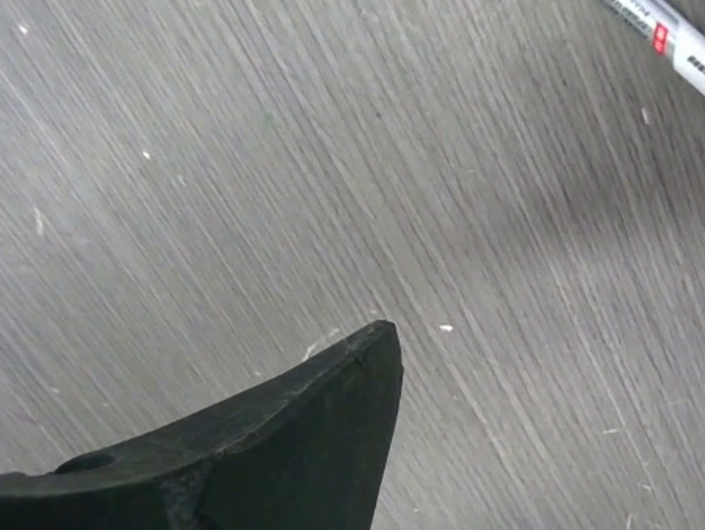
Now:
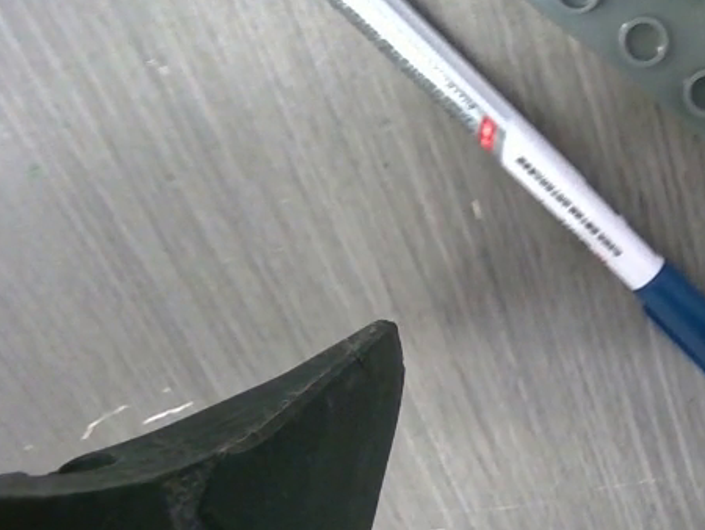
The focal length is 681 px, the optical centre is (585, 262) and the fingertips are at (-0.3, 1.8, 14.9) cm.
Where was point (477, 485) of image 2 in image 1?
[647, 382]
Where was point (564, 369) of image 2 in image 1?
out of view
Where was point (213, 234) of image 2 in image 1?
[414, 162]
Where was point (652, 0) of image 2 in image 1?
out of view
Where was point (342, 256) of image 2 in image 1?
[525, 171]
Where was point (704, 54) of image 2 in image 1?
out of view
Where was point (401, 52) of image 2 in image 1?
out of view
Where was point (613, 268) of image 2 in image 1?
out of view
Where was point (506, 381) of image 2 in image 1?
[674, 278]
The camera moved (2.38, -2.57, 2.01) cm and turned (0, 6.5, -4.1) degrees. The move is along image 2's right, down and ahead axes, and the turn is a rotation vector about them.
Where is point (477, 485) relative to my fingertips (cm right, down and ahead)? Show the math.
Same point in image 1: (647, 382)
Lens distortion: small
Without the rotation = (647, 382) rotated by (0, -6.5, 4.1) degrees = (561, 383)
Shift in y = 383 − 485 = -102 px
Pixels from centre = 383 − 262 = 121 px
Depth = (focal length × move down − pixels from centre × move ahead) / shift = (681 × (-2.57) − 121 × 2.01) / (-102) = (-1750.17 − 243.21) / (-102) = -1993.38 / (-102) = 19.5 cm
Right of the camera = (x − centre x) × depth / focal length = (477 − 585) × 19.5 / 681 = -3.1 cm
Down from the camera = (y − centre y) × depth / focal length = (485 − 262) × 19.5 / 681 = 6.4 cm
From the fingertips = (right, down, depth) − fingertips = (-3.1, 6.4, 19.5) − (-0.3, 1.8, 14.9) = (-2.8, 4.6, 4.6) cm
If I closed now, would that point be between the fingertips? no
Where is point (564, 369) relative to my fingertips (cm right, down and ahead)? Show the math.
Same point in image 1: out of view, so can't triangulate
Depth ≈ 17.5 cm
Right of the camera = (x − centre x) × depth / focal length = (564 − 585) × 17.5 / 681 = -0.5 cm
Down from the camera = (y − centre y) × depth / focal length = (369 − 262) × 17.5 / 681 = 2.7 cm
From the fingertips = (right, down, depth) − fingertips = (-0.5, 2.7, 17.5) − (-0.3, 1.8, 14.9) = (-0.2, 0.9, 2.6) cm
If I closed now, would that point be between the fingertips? no
